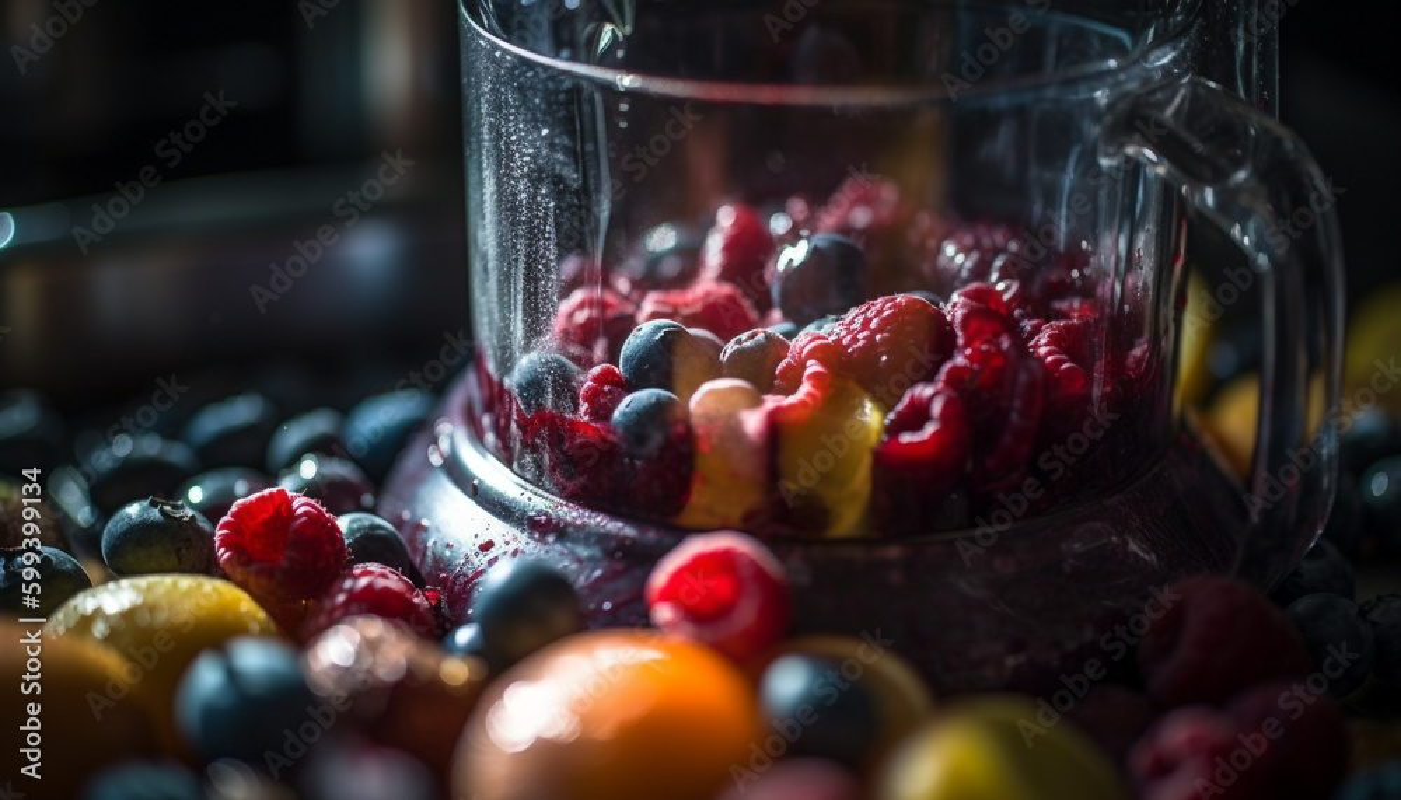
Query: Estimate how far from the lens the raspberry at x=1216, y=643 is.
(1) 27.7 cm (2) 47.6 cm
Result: (1)
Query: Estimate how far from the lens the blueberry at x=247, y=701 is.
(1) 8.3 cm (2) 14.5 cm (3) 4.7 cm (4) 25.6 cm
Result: (4)
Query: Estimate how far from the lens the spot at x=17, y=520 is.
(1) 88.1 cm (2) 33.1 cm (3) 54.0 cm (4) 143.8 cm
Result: (2)
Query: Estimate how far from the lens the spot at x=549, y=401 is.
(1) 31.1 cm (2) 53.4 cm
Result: (1)
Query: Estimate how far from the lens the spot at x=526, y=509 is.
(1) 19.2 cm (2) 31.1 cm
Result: (2)
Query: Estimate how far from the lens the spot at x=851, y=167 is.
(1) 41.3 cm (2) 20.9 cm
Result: (1)
